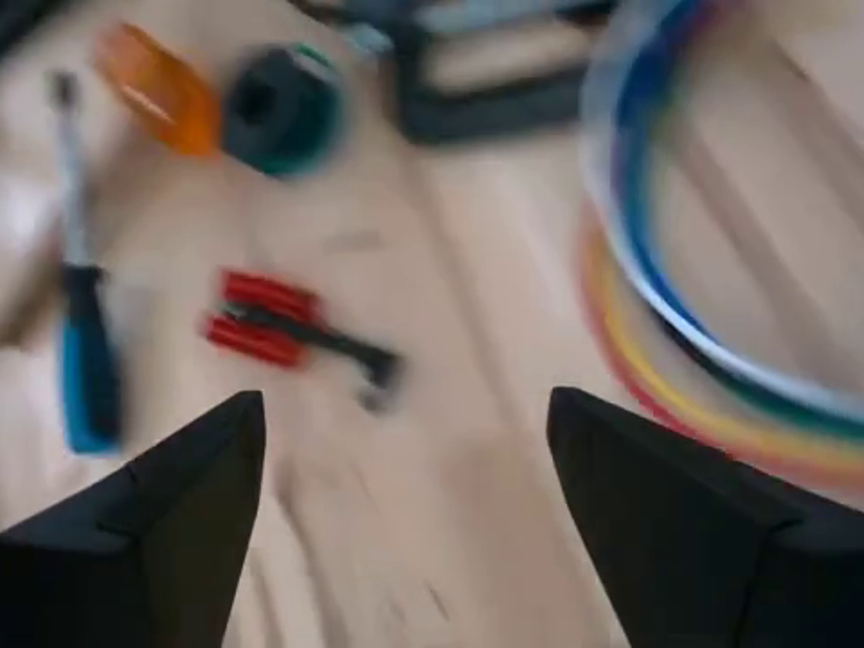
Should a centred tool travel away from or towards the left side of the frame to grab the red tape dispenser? towards
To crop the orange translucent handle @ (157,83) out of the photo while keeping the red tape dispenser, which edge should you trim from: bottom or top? top
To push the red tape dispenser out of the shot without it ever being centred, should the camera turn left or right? right
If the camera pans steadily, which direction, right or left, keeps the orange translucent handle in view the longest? left
